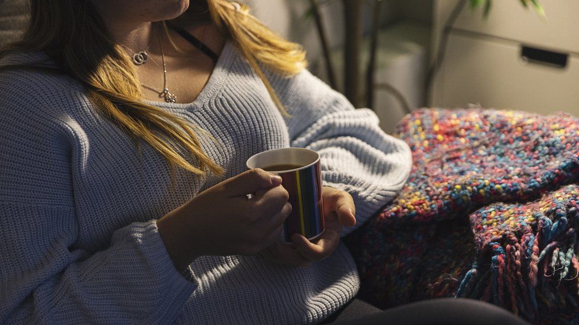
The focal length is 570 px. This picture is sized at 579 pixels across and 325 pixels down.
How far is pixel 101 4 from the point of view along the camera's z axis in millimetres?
796

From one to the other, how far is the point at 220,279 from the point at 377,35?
1.06m

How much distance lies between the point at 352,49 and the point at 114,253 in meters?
1.08

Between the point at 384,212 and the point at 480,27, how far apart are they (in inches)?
41.4

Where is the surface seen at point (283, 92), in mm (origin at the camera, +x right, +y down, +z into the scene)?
(-10, -122, 979)

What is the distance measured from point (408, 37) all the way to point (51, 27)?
1.50 m

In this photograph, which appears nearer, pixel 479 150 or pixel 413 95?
pixel 479 150

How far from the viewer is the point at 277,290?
79cm

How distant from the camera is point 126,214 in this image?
0.76 m

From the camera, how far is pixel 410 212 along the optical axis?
2.76 ft

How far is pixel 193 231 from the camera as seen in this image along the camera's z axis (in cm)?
70

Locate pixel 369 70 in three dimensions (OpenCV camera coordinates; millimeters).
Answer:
(242, -279, 1706)

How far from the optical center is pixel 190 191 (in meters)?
0.80

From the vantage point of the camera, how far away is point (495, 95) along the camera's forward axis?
1.76 metres

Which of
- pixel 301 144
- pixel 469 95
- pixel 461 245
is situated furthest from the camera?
pixel 469 95

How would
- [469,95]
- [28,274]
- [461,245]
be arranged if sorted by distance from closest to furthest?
[28,274] → [461,245] → [469,95]

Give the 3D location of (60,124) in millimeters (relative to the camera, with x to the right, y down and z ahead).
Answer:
(-286, -48, 707)

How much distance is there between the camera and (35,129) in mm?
697

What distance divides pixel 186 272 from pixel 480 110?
599 mm

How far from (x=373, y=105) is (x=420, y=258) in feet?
3.38

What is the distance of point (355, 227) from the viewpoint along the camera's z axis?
89cm

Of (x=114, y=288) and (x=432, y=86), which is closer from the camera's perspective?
(x=114, y=288)

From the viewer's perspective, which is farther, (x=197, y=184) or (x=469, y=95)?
(x=469, y=95)
